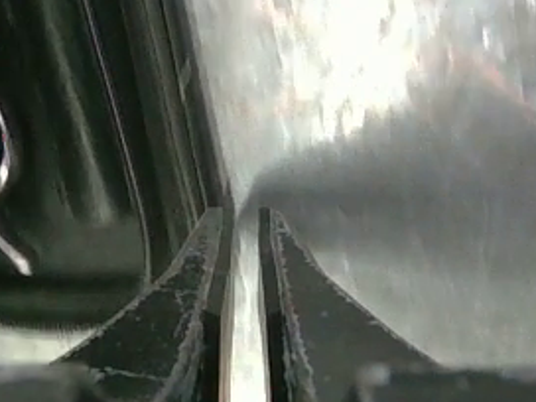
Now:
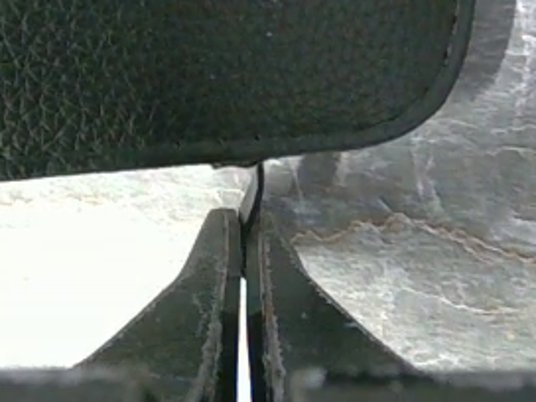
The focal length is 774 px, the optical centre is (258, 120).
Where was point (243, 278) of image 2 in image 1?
on the gripper
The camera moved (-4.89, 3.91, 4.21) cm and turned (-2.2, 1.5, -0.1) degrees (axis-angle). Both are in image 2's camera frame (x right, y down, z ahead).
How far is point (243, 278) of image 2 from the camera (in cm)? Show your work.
In image 1: it moves with the camera, so can't triangulate
Estimated depth ≈ 11.3 cm
